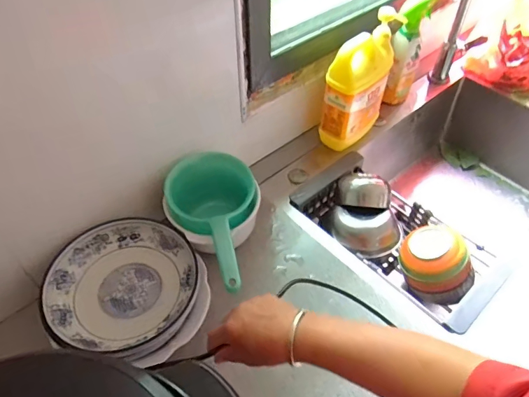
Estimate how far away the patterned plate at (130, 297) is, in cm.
58.0
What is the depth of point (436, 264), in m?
0.671
